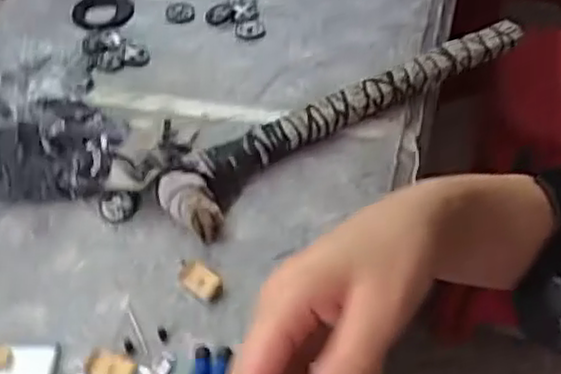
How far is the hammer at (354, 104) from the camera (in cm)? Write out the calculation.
Edge pixels: (184, 227), (504, 21)
Physical span across the view ≈ 30.8 cm
Span in pixels = √((504 − 184)² + (227 − 21)²) = 381 px
Focal length ≈ 740 px
Distance from the camera = focal length × physical span / span in pixels = 740 × 30.8 / 381 = 59.8 cm
